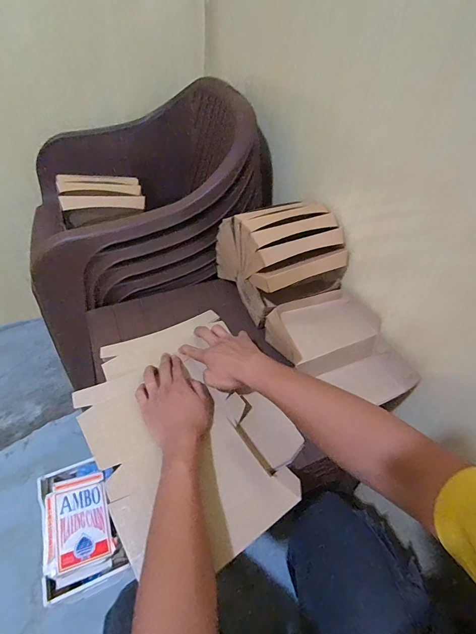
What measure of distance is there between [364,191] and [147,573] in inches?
24.80

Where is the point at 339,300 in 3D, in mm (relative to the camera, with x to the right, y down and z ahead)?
(201, -32, 676)

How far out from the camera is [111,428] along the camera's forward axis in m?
0.528

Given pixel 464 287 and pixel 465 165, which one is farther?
pixel 464 287

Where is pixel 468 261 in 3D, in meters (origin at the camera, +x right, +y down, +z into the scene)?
(0.325, -0.078, 0.482)

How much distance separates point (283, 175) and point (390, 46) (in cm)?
34.5

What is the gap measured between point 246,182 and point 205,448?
547 millimetres

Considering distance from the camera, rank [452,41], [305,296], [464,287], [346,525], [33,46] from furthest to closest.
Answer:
1. [33,46]
2. [305,296]
3. [346,525]
4. [464,287]
5. [452,41]

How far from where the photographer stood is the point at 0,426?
1157 mm

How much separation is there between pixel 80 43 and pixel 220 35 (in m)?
0.405

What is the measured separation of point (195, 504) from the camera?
40.9cm

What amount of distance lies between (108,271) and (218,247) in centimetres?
24.7

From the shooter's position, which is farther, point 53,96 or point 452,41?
point 53,96

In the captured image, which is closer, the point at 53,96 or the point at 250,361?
the point at 250,361

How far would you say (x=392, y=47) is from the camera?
482mm

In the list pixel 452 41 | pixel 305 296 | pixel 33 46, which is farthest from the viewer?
pixel 33 46

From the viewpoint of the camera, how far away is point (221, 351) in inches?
21.97

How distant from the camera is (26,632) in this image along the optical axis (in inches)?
33.03

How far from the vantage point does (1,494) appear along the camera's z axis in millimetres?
1024

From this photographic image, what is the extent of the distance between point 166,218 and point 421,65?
512 millimetres

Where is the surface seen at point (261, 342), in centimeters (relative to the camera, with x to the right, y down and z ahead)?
(4.7, 5.1, 67.1)

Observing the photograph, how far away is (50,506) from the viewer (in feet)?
2.898

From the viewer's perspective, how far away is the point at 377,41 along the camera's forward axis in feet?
1.654
